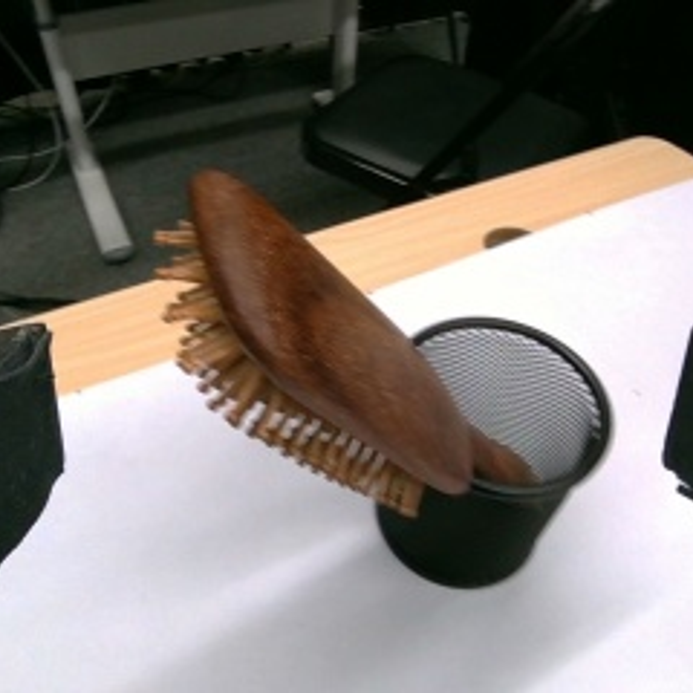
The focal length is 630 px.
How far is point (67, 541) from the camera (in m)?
0.308
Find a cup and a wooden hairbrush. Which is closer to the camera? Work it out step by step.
Cup: at (524, 388), depth ≈ 29.0 cm
Wooden hairbrush: at (313, 371), depth ≈ 13.9 cm
Comparison: 13.9 < 29.0
Answer: wooden hairbrush
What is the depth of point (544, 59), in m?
0.696
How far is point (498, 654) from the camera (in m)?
0.279
